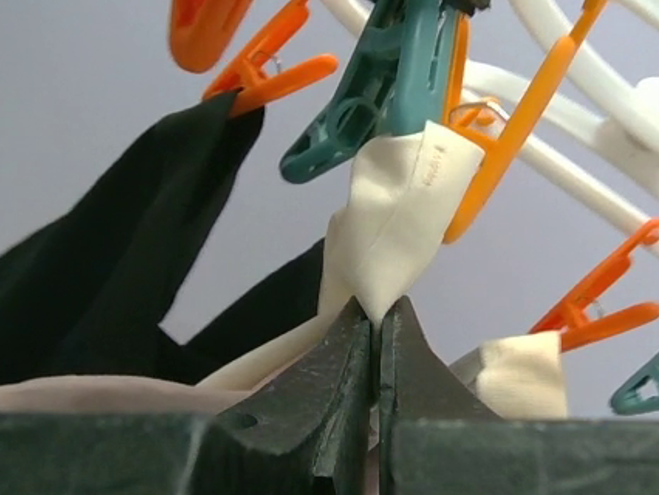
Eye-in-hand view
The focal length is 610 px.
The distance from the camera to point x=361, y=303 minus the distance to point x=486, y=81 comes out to -92 mm.
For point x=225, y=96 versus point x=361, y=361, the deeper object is point x=225, y=96.
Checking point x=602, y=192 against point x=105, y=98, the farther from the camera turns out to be point x=105, y=98.
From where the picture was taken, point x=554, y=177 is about 236 mm away.
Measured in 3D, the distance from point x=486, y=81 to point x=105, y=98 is 342 mm.
